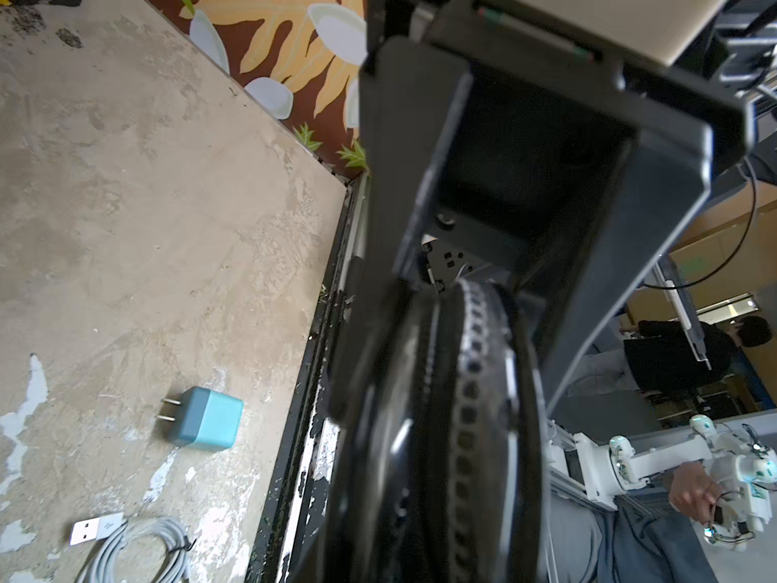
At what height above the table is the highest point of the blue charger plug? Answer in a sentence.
Its top is 28 mm up.
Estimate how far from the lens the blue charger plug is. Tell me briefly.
285 mm.
